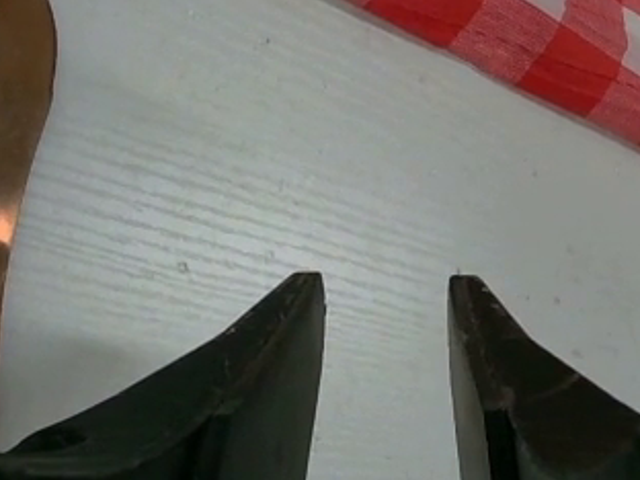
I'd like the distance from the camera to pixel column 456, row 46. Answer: 25.6 centimetres
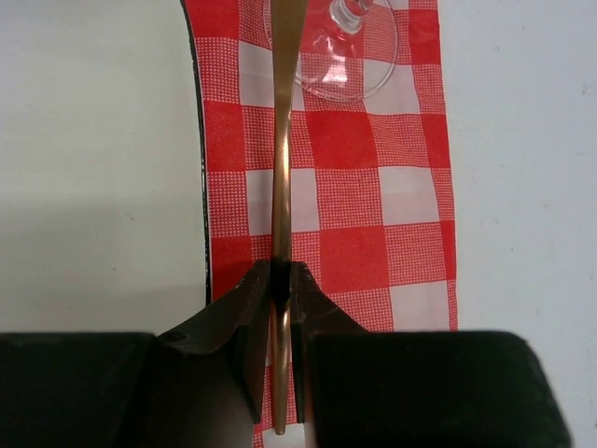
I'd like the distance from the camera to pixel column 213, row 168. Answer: 15.1 centimetres
